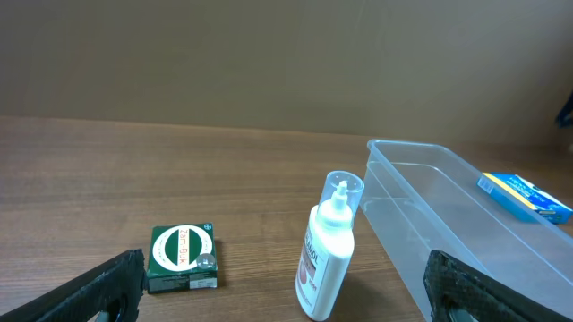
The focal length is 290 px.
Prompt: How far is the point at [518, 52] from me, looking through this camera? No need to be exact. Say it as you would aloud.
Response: sixty-two centimetres

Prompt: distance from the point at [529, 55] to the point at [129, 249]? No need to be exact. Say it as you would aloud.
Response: eighty-three centimetres

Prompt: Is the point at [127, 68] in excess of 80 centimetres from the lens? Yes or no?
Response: no

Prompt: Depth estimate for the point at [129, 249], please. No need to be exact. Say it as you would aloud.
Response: thirty-one centimetres

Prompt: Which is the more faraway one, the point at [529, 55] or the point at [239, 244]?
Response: the point at [529, 55]

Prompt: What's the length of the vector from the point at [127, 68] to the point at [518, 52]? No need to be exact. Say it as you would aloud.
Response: seventy-nine centimetres

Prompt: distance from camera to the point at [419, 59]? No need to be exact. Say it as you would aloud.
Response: fifty-nine centimetres

